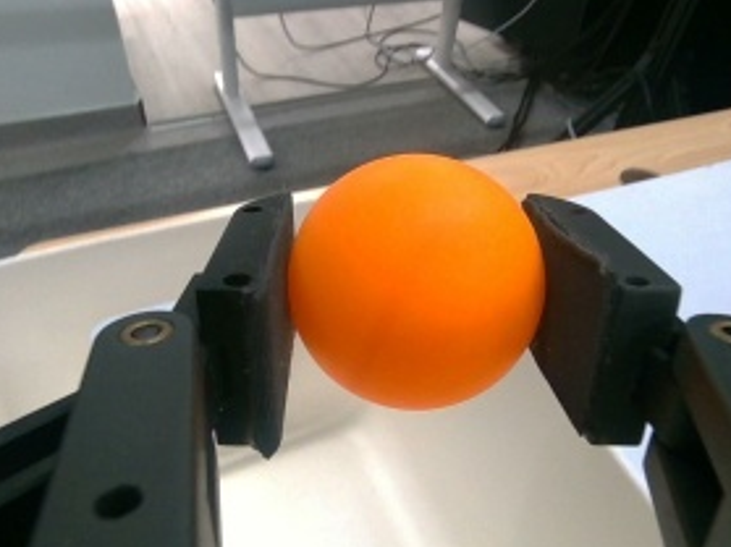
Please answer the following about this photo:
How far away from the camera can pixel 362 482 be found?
0.289 metres

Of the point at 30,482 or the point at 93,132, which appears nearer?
the point at 30,482

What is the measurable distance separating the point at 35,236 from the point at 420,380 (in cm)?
149.5

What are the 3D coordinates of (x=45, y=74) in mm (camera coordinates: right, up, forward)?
(-854, 532, 1534)

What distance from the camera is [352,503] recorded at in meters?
0.281

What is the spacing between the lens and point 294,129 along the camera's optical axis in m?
1.788

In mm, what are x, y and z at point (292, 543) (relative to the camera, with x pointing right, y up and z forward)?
(-35, -128, 266)

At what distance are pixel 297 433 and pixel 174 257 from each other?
13.4 centimetres

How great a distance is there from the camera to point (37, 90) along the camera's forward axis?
1551 mm

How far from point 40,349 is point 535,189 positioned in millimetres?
435

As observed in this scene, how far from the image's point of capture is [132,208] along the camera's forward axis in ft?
4.760

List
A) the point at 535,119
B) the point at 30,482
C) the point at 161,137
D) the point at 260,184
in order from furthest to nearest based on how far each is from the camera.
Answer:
the point at 535,119, the point at 161,137, the point at 260,184, the point at 30,482

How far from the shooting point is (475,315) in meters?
0.089

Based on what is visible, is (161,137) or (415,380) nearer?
(415,380)

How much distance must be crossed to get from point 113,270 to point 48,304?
1.00 inches

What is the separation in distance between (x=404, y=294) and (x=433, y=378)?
0.63 inches

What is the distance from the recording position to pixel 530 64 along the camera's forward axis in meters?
2.221

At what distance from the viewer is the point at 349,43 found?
225.5 centimetres

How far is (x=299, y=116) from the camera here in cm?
184.2

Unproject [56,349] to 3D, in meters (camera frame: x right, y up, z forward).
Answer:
(-0.117, -0.029, 0.215)

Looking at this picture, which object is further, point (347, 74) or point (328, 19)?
point (328, 19)

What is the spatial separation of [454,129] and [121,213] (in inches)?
41.63

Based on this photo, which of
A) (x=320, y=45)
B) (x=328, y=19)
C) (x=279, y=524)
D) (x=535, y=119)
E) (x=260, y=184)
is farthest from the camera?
(x=328, y=19)
